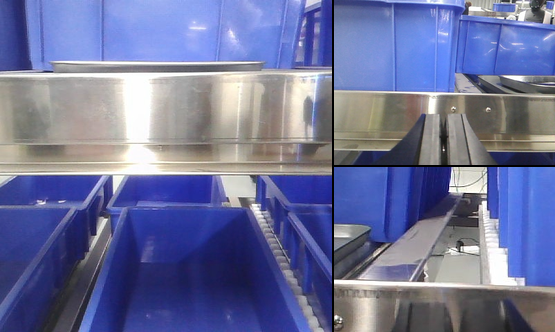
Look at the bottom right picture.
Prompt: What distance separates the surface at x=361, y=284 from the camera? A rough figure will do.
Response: The depth is 27 centimetres.

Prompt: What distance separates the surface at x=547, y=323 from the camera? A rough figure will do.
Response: The depth is 27 centimetres.

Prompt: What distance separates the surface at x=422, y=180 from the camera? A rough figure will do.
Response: The depth is 57 centimetres.

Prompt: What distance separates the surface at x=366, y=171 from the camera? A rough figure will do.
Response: The depth is 52 centimetres.

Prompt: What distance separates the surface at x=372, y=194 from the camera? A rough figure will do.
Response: The depth is 53 centimetres.

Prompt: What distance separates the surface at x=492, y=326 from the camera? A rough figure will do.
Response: The depth is 10 centimetres.

